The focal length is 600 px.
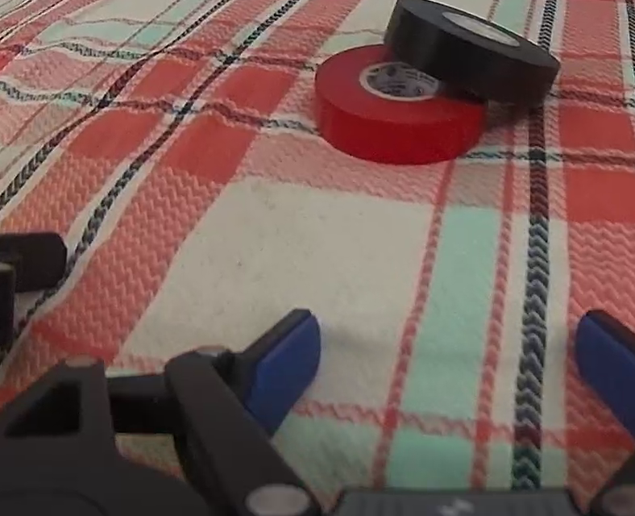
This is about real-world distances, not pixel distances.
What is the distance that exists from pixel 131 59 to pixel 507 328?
0.786 ft

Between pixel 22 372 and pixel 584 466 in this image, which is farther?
pixel 22 372

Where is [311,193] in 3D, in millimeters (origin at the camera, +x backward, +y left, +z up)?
(-206, 2, 22)

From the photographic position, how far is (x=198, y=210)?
20.2 centimetres

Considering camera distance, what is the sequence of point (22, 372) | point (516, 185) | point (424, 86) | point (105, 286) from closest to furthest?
point (22, 372)
point (105, 286)
point (516, 185)
point (424, 86)

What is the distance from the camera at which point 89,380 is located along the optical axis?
3.46 inches

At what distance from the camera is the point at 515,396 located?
139 millimetres

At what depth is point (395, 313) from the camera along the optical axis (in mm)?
164

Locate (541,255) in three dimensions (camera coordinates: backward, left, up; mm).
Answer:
(-173, -67, 0)

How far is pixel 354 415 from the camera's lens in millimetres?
141

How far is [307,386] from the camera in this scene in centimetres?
14.3

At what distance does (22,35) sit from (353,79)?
0.826ft

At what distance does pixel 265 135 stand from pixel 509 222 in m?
0.102

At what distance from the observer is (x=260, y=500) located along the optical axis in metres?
0.063

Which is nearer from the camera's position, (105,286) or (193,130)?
(105,286)

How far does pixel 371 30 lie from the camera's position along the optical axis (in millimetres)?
296

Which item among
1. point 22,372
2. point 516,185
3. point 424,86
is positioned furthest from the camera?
point 424,86

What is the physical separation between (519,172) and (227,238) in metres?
0.104

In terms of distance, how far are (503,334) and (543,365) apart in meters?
0.014

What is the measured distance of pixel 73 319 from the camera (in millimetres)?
170

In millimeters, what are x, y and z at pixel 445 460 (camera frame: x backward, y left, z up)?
(-129, -27, -46)

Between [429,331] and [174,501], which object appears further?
[429,331]

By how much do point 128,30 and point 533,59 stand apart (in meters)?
0.234
